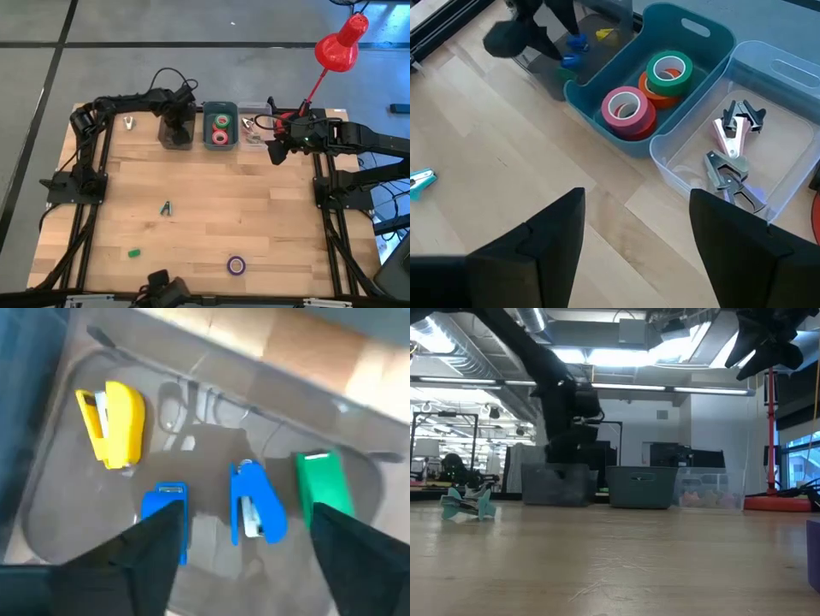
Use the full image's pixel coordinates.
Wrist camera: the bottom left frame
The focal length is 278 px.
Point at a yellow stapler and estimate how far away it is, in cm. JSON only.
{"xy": [116, 424], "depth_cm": 11.8}
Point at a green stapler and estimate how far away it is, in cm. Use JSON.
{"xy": [325, 482], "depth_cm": 12.2}
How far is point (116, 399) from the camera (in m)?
0.12
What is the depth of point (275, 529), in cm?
12.0
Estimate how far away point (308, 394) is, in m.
0.14
